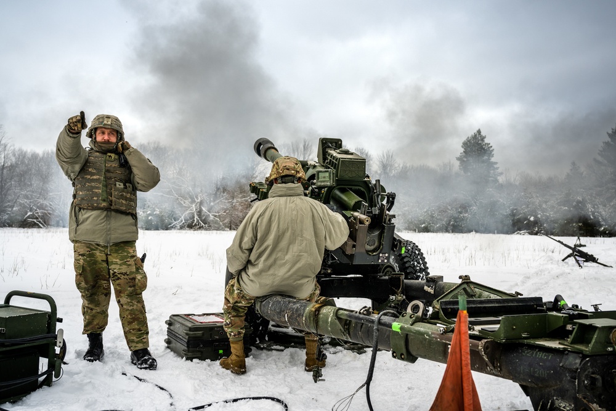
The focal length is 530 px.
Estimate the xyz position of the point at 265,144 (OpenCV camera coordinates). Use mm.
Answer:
(-547, -790, 6805)

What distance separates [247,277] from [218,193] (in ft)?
56.5

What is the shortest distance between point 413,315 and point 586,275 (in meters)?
7.63

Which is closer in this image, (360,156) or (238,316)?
(238,316)

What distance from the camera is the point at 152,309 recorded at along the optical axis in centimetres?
655

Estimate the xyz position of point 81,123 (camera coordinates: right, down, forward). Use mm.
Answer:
(-1790, -648, 4152)

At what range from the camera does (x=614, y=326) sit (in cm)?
213

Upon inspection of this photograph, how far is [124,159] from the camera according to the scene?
4.50 meters

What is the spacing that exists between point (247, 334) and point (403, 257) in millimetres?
2587

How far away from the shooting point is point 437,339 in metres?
2.49

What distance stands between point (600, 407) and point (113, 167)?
3.84 m

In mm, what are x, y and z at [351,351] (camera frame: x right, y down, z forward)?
(407, 1368, 4922)

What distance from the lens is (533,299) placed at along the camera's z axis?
3117 mm

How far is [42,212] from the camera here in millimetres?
23422

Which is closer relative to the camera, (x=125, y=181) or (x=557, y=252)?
(x=125, y=181)

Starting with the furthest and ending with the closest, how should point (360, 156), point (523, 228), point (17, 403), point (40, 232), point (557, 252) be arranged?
point (523, 228) > point (40, 232) > point (557, 252) > point (360, 156) > point (17, 403)

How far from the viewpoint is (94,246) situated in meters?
4.29

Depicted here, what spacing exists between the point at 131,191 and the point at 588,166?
22823 mm

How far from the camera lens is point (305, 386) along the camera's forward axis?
3.91 metres

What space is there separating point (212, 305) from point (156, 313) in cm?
99

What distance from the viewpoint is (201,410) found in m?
3.28

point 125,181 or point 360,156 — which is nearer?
point 125,181

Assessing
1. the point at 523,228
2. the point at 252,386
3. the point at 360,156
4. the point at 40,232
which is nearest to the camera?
the point at 252,386
